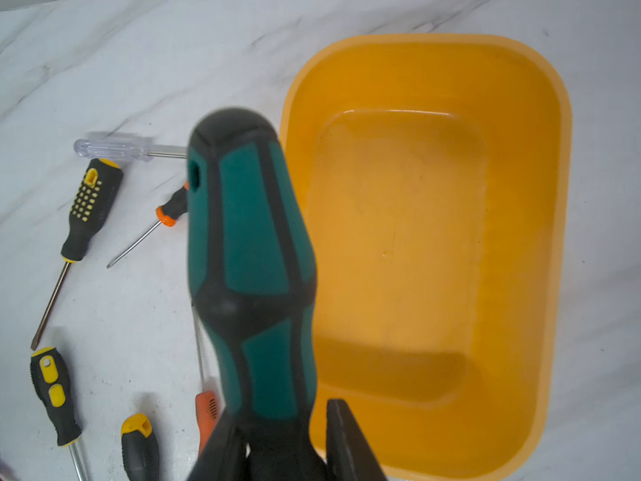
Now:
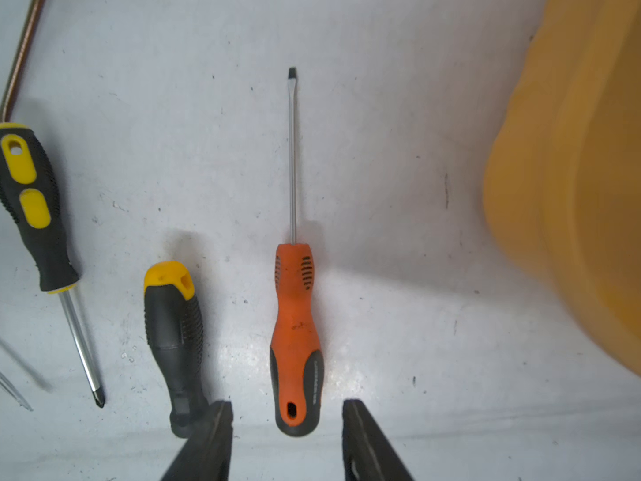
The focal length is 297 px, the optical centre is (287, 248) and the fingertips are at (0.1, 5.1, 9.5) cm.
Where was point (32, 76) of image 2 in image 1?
[55, 314]
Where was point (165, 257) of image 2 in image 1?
[134, 410]
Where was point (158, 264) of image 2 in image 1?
[129, 417]
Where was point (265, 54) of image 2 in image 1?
[179, 294]
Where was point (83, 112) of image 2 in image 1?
[85, 331]
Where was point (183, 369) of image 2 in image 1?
out of view
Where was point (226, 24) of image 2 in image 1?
[159, 282]
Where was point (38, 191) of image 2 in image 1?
[59, 385]
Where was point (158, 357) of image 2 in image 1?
[130, 478]
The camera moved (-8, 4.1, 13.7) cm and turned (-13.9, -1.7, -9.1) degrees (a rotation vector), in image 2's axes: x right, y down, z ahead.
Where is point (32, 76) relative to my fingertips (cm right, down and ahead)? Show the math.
In image 1: (55, 314)
Lens distortion: small, but non-square pixels can throw off triangulation
Estimated depth ~ 16.4 cm
Right of the camera ~ -14.1 cm
Down from the camera ~ -8.9 cm
From the fingertips = (right, down, depth) - fingertips = (-14.1, -8.9, 16.4) - (0.1, 5.1, 9.5) = (-14.2, -14.0, 6.9) cm
Would closing now pinch that exact spot? no
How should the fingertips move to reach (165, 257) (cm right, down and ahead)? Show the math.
In image 1: (134, 410)
Lens distortion: small, but non-square pixels can throw off triangulation
Estimated depth ~ 16.3 cm
Right of the camera = (x - centre x) * depth / focal length = (165 - 287) * 16.3 / 297 = -6.7 cm
Down from the camera = (y - centre y) * depth / focal length = (257 - 248) * 16.3 / 297 = 0.5 cm
From the fingertips = (right, down, depth) - fingertips = (-6.7, 0.5, 16.3) - (0.1, 5.1, 9.5) = (-6.8, -4.6, 6.8) cm
Would closing now pinch that exact spot? no
